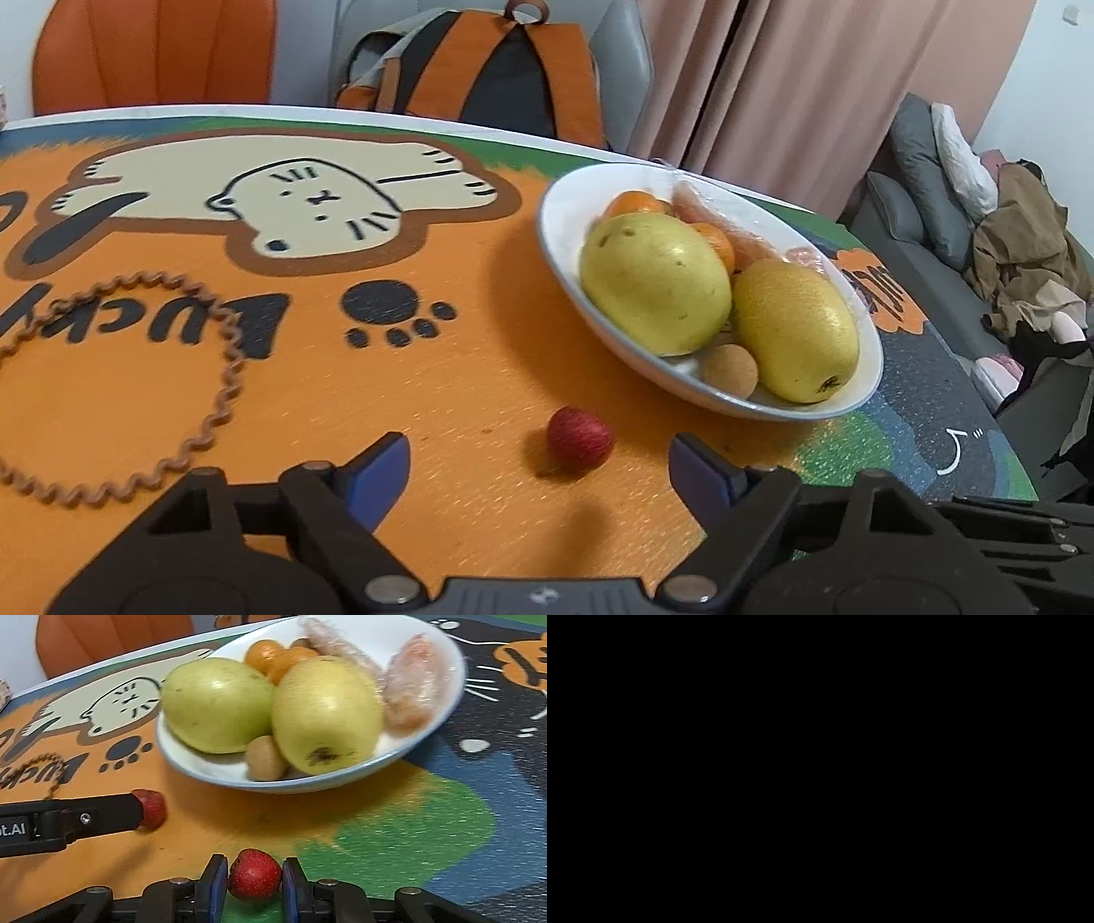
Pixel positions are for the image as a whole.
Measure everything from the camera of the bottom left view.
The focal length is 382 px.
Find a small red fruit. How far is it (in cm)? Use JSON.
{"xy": [254, 874], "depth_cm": 13.3}
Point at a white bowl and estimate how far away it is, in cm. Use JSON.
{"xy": [453, 674], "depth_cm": 19.4}
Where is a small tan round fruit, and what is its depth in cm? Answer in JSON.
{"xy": [265, 758], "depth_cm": 20.9}
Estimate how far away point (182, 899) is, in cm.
9.8
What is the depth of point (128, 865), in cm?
22.0
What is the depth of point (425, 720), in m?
0.191
